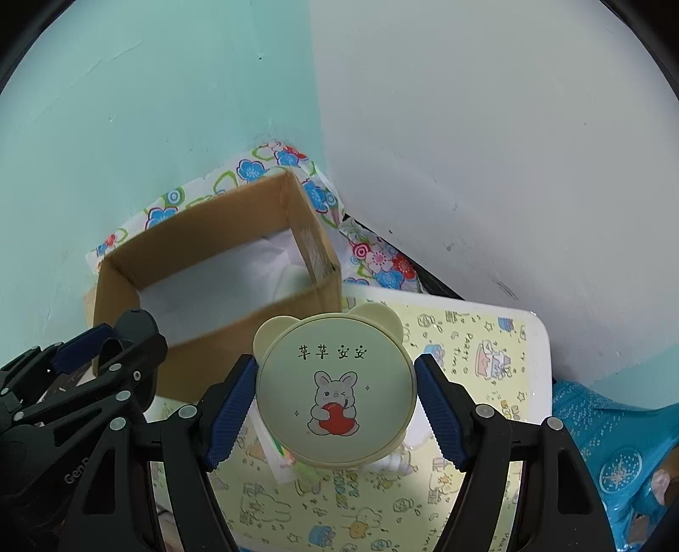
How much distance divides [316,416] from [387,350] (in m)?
0.044

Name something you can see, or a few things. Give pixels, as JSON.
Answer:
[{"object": "worktop", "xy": [487, 339]}, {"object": "blue patterned bag", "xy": [615, 437]}, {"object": "cardboard box", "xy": [203, 254]}]

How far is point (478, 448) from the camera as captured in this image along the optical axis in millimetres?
59

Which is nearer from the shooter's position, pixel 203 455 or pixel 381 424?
pixel 203 455

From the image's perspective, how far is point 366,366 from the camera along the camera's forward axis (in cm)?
11.0

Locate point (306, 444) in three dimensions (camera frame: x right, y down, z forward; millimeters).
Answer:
(-15, 73, 104)

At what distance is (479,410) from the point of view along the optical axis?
0.071 metres

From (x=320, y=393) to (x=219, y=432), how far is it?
1.99 inches

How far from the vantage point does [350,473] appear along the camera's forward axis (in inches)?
10.59

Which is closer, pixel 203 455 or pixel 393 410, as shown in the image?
pixel 203 455

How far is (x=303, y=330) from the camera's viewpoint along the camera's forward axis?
115mm

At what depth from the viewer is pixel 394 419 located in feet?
0.341

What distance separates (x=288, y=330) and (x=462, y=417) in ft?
0.266

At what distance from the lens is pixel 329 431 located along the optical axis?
0.105 meters

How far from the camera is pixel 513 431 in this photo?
0.204 ft

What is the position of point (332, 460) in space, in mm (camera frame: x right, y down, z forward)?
(-2, 80, 102)

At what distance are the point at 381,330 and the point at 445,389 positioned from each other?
0.130 ft

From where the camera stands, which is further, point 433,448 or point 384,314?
point 433,448
